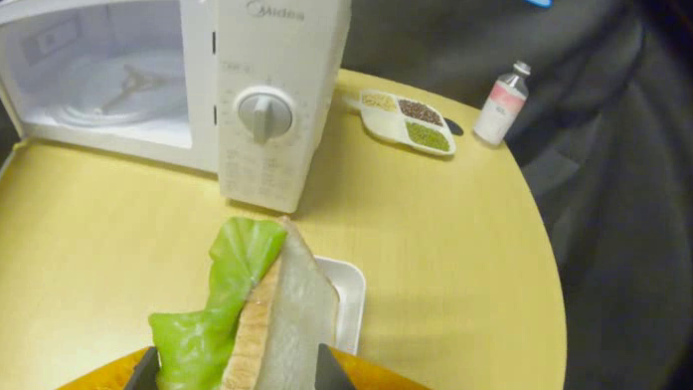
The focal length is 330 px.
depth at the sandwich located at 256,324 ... 121 mm
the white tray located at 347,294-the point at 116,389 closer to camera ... the point at 116,389
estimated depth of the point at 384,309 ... 268 mm
